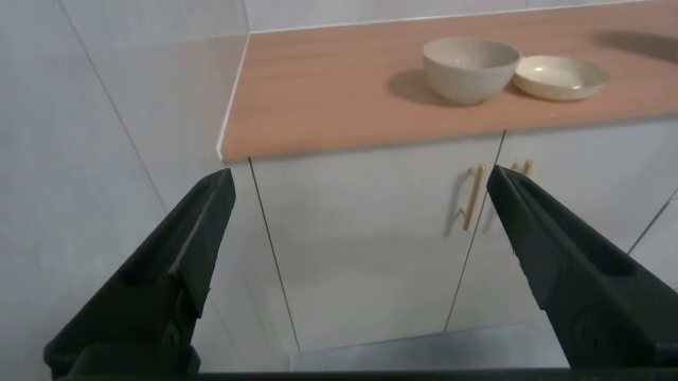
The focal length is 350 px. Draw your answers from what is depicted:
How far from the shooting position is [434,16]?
84.8 cm

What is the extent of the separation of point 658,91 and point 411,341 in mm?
762

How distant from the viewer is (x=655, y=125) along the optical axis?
0.487 meters

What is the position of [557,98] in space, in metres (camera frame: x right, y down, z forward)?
(0.307, -0.135, 0.481)

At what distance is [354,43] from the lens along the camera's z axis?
70.8cm

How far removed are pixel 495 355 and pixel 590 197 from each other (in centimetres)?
55.4

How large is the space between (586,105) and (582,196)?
6.30 inches

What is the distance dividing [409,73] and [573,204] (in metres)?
0.353

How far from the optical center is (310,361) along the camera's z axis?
0.914m

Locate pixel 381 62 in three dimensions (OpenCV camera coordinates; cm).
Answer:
(7.7, -23.7, 61.8)

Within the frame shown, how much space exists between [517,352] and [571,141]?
683 millimetres

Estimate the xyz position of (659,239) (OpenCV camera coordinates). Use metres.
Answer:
(0.626, 0.087, 0.667)

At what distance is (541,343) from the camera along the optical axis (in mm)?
934

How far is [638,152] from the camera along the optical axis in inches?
20.25

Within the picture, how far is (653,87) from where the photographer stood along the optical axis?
0.524 m

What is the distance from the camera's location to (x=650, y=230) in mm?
644

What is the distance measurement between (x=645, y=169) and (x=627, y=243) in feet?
0.655

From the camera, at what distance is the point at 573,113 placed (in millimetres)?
461
